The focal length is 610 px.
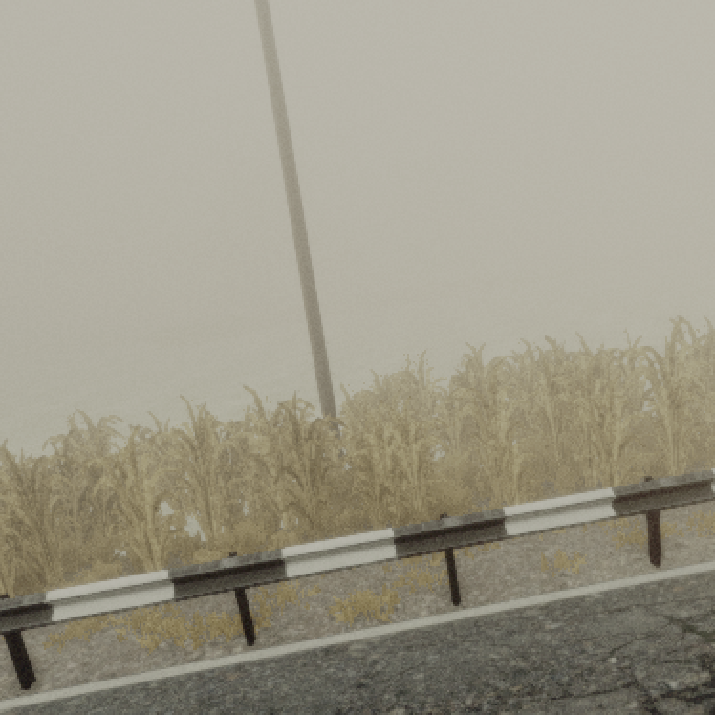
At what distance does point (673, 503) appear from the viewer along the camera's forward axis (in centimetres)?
535

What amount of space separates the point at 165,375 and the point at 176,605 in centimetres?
3149

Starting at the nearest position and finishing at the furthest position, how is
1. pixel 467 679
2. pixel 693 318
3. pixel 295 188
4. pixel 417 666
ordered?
pixel 467 679 → pixel 417 666 → pixel 295 188 → pixel 693 318

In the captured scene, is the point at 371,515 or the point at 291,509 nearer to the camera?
the point at 371,515

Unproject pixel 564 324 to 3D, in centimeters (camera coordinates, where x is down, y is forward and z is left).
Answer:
(-163, 3146, -1091)

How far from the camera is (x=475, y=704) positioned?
399cm

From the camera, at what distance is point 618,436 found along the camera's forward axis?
7097 mm

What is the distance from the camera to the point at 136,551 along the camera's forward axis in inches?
294

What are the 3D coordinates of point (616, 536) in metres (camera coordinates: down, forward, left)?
(2.03, 6.52, -2.94)

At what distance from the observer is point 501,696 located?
4.02 metres

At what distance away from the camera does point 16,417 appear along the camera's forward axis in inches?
1175

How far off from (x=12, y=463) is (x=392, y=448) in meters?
4.65

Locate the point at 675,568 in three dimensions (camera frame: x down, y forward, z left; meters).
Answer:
(2.00, 5.37, -3.01)

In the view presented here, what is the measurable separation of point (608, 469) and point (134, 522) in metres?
5.68

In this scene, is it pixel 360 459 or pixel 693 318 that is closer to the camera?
pixel 360 459

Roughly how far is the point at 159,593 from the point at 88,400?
2896cm

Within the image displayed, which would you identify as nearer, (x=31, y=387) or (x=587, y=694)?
(x=587, y=694)

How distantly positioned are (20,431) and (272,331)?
3269 cm

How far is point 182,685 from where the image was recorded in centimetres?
496

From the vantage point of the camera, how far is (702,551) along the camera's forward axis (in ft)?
19.0

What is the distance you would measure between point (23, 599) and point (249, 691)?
2141 millimetres

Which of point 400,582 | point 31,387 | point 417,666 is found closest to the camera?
point 417,666
